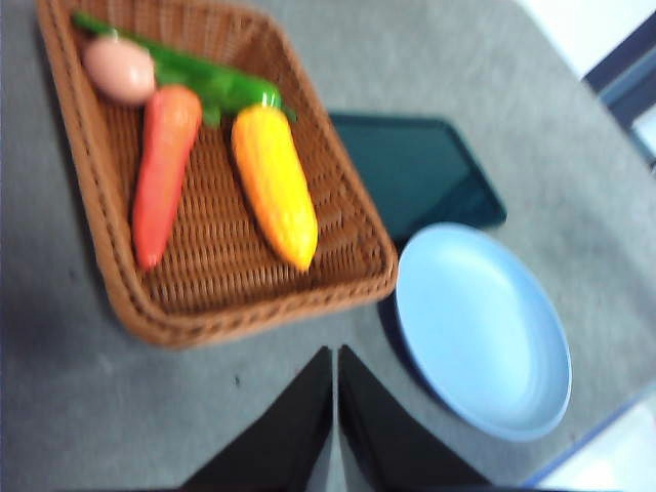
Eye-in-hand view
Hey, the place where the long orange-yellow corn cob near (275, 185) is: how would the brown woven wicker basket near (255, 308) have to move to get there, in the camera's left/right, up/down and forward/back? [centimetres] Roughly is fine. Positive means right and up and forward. [0, 8, 7]
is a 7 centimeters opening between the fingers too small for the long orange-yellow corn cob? no
